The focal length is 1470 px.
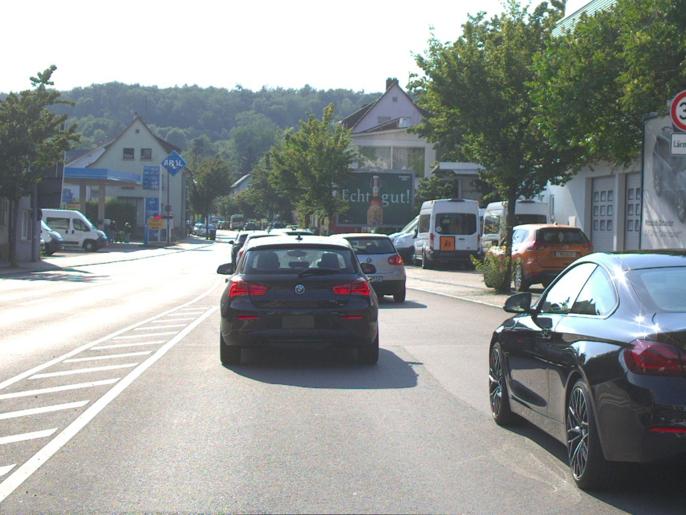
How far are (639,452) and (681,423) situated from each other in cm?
26

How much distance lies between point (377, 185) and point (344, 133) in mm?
3232

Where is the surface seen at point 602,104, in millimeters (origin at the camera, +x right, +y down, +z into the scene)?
(4473, -2620, 25423)

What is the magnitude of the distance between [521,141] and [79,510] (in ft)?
86.7

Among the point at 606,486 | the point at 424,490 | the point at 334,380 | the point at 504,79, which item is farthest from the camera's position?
the point at 504,79

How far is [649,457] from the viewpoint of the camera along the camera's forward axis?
290 inches

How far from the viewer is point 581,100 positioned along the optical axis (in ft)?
85.9

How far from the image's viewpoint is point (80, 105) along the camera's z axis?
57.8 m

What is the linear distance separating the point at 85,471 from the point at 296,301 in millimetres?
6117

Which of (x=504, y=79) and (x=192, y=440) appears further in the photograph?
(x=504, y=79)

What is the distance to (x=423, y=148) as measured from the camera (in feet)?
256

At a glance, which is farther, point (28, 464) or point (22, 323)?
point (22, 323)

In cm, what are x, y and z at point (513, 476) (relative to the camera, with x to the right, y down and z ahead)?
(107, 137, 928)

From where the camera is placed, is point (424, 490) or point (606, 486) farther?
point (424, 490)

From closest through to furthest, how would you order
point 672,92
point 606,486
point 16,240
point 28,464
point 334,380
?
point 606,486 < point 28,464 < point 334,380 < point 672,92 < point 16,240

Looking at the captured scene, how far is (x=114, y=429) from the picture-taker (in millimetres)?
11386

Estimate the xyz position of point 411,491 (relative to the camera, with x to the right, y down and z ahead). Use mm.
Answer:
(409, 1379, 8746)

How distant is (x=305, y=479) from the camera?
910 centimetres

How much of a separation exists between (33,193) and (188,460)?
4927 centimetres

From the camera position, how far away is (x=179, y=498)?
8.44m

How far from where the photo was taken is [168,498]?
8405mm

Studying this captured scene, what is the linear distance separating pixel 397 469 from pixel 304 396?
4.05 meters

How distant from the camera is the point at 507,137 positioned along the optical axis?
33286 millimetres
